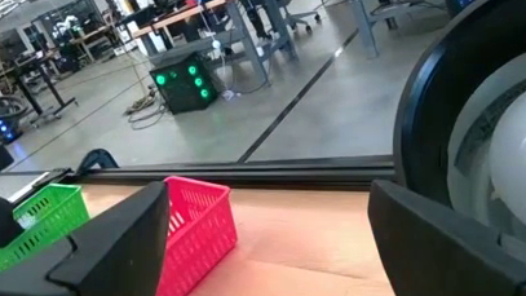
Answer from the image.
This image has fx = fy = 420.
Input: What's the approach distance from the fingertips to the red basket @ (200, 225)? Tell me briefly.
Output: The approach depth from the fingertips to the red basket @ (200, 225) is about 0.217 metres.
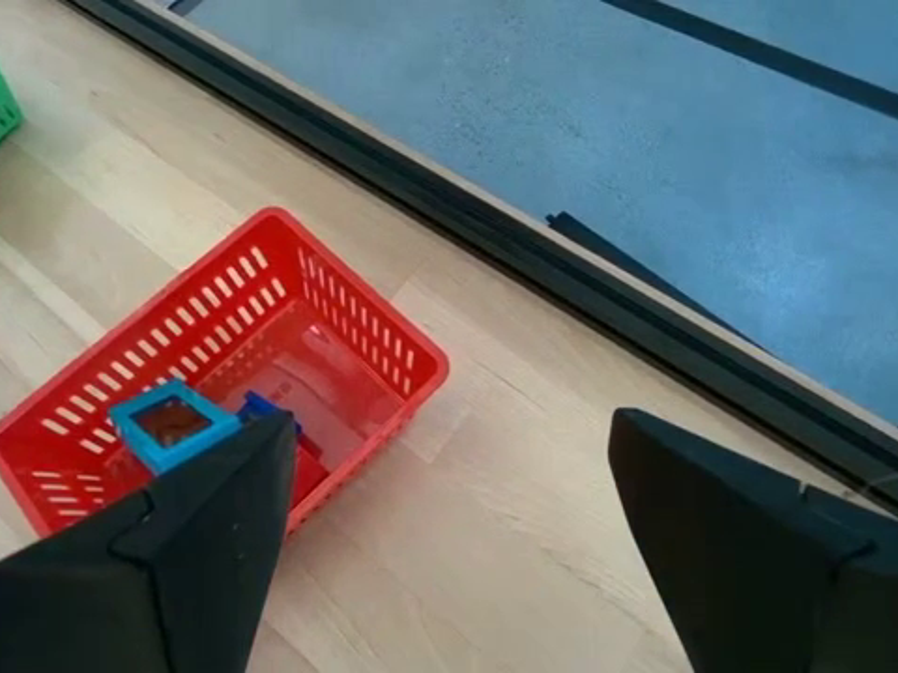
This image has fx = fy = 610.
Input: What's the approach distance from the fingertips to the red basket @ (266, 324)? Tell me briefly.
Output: The approach depth from the fingertips to the red basket @ (266, 324) is about 0.189 metres.
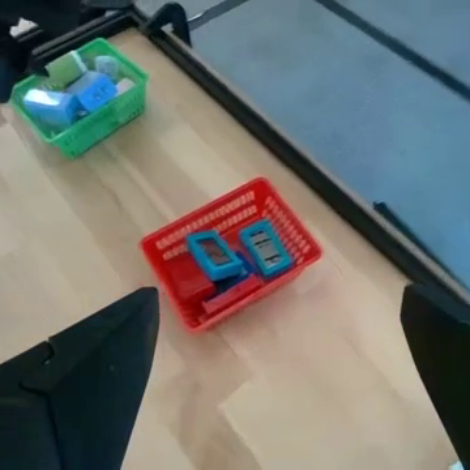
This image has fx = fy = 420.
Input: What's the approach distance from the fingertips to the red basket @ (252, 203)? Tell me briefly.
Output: The approach depth from the fingertips to the red basket @ (252, 203) is about 0.360 metres.
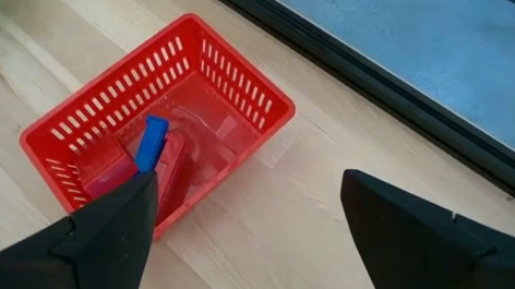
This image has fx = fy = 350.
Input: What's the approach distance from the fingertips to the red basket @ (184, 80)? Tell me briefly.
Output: The approach depth from the fingertips to the red basket @ (184, 80) is about 0.202 metres.
